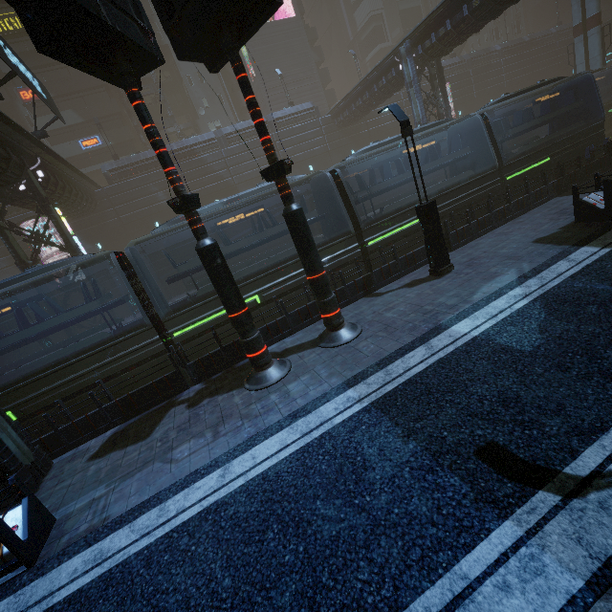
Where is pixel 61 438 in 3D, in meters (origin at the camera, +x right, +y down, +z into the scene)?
(-6.91, 3.75, 8.66)

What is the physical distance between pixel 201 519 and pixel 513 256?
430 inches

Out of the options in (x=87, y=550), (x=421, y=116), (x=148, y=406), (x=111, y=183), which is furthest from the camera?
(x=111, y=183)

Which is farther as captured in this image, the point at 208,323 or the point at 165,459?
the point at 208,323

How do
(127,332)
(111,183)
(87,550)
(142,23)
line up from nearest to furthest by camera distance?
(87,550)
(142,23)
(127,332)
(111,183)

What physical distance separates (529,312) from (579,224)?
244 inches

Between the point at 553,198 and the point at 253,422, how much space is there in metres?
16.4

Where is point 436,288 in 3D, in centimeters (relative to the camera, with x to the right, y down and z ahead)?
(418, -57, 979)

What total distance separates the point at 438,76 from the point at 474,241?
20.6 meters

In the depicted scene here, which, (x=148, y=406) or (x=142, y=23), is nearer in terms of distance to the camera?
(x=142, y=23)

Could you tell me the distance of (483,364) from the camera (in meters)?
5.80

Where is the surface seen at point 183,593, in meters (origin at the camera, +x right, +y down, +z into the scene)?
(-1.59, 3.72, 3.96)

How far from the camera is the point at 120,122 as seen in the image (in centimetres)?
3669

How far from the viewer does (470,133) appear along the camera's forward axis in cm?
1488

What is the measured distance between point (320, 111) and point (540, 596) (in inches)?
2122

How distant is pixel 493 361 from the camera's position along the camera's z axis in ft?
18.9

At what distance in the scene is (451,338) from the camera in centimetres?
694

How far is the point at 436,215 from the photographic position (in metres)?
9.97

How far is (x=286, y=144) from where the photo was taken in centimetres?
3438

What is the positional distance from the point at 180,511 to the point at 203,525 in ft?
2.29

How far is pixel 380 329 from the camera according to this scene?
8.63 meters

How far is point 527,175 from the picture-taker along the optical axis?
50.4 ft

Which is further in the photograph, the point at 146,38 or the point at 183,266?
the point at 183,266
